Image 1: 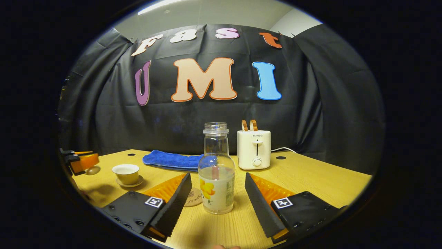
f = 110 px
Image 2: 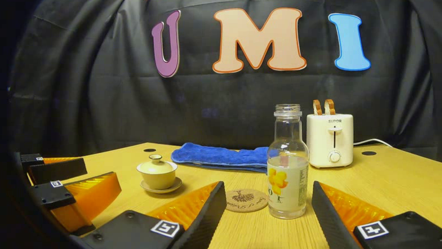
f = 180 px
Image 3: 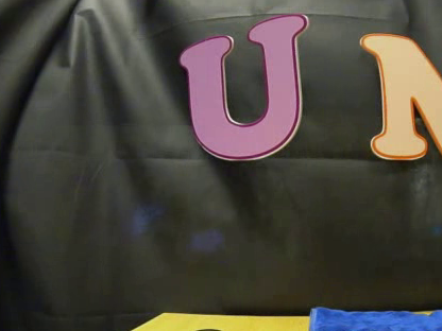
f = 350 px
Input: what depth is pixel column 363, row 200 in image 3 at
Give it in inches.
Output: 22.8
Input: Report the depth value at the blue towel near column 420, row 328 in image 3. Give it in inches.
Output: 12.9
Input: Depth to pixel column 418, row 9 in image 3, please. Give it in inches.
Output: 25.1
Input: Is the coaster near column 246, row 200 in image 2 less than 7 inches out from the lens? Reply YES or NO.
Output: NO
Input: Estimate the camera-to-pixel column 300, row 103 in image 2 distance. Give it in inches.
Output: 24.1
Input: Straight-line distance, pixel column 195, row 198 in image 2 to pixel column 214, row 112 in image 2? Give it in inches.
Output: 24.5
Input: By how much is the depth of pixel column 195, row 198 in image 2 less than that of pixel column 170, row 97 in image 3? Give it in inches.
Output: 23.8
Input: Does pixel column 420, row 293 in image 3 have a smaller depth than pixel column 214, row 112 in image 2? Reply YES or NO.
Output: YES
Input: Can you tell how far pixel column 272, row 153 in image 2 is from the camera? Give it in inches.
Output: 9.3
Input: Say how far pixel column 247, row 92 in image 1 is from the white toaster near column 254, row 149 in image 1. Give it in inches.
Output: 14.8
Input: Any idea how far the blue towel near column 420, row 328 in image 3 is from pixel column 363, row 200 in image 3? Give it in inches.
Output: 11.7
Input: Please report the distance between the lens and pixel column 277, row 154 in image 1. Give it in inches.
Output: 22.9
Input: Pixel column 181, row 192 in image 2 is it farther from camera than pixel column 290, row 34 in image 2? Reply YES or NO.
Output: NO
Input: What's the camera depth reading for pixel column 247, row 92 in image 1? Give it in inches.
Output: 23.0
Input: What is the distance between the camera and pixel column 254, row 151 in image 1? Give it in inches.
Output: 15.0
